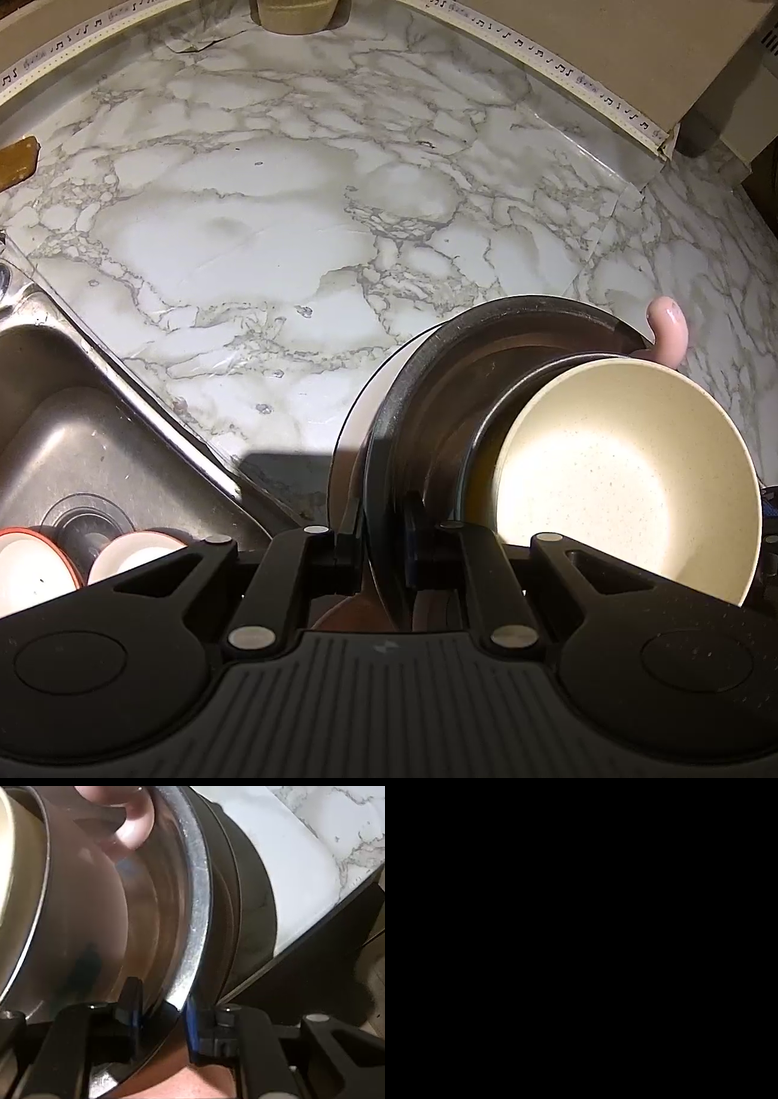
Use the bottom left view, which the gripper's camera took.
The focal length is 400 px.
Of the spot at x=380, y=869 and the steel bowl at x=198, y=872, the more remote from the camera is the spot at x=380, y=869.
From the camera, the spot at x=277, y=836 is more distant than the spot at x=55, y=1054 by 16.1 centimeters.
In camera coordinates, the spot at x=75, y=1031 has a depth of 8.4 centimeters.
